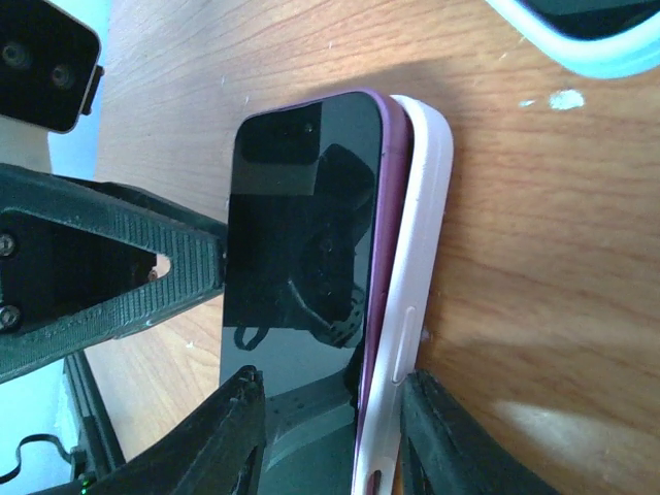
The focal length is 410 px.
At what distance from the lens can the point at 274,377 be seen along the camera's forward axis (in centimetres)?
11.3

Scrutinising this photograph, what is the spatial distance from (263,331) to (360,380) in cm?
3.8

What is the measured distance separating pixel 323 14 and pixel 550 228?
10.8 centimetres

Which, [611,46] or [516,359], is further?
[516,359]

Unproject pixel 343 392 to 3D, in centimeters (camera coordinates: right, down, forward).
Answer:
(0.3, 3.4, 9.3)

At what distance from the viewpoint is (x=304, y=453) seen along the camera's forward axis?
0.335 feet

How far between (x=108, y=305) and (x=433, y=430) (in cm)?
9.7

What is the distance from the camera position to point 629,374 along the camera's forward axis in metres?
0.07

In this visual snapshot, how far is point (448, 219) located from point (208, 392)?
0.504 ft

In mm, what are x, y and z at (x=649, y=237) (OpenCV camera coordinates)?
(54, -1, 67)

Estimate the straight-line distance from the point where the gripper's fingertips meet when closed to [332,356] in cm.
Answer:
0.6

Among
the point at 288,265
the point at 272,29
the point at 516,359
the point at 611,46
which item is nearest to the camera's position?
the point at 611,46

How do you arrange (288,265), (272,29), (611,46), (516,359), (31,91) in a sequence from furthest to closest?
(272,29), (31,91), (288,265), (516,359), (611,46)

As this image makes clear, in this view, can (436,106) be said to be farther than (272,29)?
No

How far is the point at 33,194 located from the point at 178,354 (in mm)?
138

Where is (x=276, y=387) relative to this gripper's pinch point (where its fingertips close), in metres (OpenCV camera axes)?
(-0.016, 0.007, 0.017)

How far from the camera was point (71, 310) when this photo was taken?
0.460 feet

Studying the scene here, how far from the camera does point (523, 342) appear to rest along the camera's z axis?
8.2 centimetres

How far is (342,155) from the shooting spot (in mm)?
93

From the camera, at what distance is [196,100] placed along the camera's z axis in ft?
0.75

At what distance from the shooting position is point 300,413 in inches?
4.05

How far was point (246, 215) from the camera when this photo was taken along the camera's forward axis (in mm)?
124

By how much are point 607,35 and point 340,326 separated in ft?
0.24

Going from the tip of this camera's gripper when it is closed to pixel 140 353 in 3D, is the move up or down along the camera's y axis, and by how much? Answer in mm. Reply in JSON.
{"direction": "down", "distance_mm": 45}

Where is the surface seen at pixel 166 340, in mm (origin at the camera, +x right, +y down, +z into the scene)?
(-100, 59, 247)

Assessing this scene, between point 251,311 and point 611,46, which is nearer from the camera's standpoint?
point 611,46

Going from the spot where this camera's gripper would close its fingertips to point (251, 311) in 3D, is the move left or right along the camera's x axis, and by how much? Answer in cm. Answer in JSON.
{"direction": "left", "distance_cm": 2.5}
